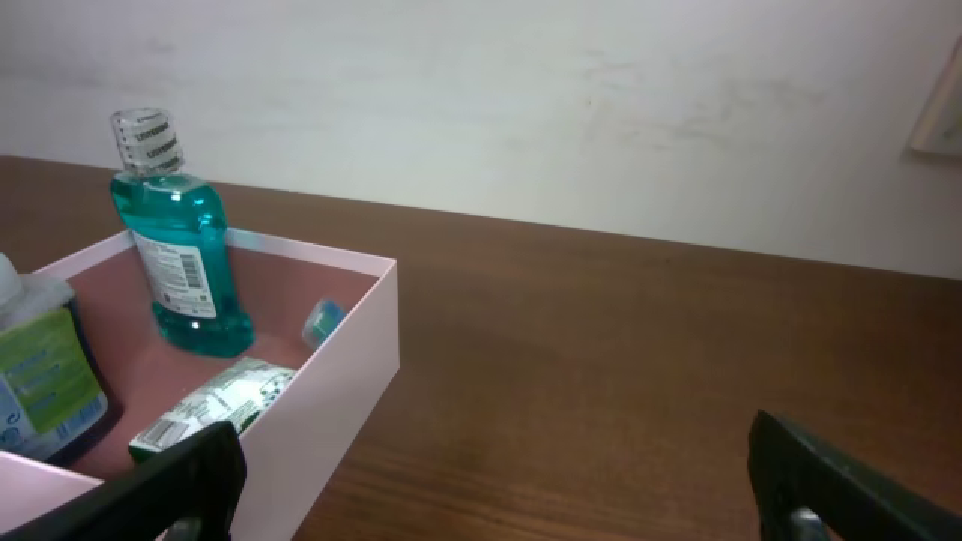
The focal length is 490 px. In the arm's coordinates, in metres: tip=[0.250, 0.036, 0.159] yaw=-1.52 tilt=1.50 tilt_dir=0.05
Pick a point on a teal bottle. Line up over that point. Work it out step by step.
Teal bottle: pixel (169, 203)
Spot straight below the gripper: below the image
Error right in the image ≈ -0.189 m
Error up in the image ≈ 0.214 m
Image right, in the arm's axes = (cos(yaw), sin(yaw)) = (cos(-1.52), sin(-1.52)) = (0.051, -0.999)
Image up, in the arm's axes = (-sin(yaw), cos(yaw)) = (0.999, 0.051)
Move = error right × image right + error up × image up = -0.189 × (0.051, -0.999) + 0.214 × (0.999, 0.051) = (0.204, 0.200) m
Goal = tip + move = (0.250, 0.036) + (0.204, 0.200) = (0.454, 0.236) m
Length of the move = √(0.204² + 0.200²) = 0.286 m
Lined up already (within 0.02 m)? 0.286 ≥ 0.02, so no
